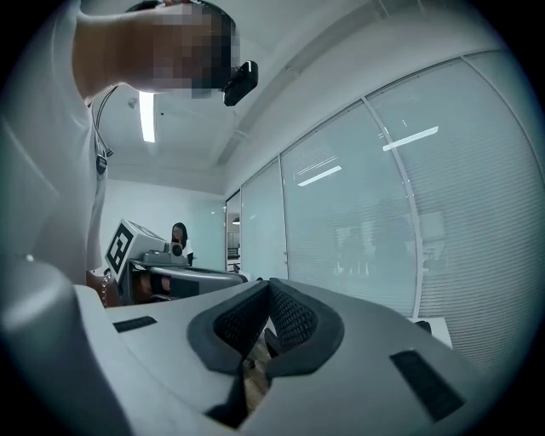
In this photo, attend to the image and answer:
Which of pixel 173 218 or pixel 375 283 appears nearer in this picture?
pixel 375 283

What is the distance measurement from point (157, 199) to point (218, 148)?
1.592 m

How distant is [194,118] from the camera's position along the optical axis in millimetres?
1696

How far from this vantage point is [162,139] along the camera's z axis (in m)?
1.840

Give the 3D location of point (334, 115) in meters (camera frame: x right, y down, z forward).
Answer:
(0.562, -0.930, 0.934)

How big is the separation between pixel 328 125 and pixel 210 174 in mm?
2583

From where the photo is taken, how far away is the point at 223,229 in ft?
8.696

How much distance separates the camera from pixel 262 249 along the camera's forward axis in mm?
1561

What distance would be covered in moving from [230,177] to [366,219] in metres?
2.528

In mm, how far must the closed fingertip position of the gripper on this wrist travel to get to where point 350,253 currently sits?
914

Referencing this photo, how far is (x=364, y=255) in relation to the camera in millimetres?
729

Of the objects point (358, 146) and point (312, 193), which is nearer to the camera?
point (358, 146)

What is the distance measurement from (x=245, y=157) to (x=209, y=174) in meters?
1.114

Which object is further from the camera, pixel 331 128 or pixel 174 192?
pixel 174 192

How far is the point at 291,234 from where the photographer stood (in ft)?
4.071

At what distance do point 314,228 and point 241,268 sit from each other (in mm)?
1426

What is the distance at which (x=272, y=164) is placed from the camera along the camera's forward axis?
157.4 cm

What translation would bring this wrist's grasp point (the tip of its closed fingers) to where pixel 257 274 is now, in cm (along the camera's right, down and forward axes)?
(-19.4, 70.6, 148.2)

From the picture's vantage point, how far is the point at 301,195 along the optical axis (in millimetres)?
1186

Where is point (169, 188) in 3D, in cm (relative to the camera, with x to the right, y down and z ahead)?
(-208.8, -56.8, 216.8)

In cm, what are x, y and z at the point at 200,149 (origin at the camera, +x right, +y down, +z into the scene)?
(-157.3, -146.2, 239.4)

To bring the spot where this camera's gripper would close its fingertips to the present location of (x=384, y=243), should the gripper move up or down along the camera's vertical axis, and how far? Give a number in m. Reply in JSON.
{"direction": "down", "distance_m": 0.112}

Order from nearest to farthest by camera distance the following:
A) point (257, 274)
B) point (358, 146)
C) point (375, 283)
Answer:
point (375, 283), point (358, 146), point (257, 274)

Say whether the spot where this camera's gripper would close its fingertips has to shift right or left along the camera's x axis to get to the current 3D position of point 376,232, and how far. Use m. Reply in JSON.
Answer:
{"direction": "right", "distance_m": 0.669}

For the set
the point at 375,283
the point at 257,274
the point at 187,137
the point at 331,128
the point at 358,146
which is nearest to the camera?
the point at 375,283

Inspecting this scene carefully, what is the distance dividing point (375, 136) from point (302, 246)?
1064 mm

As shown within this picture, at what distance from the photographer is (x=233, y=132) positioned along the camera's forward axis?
6.568 feet
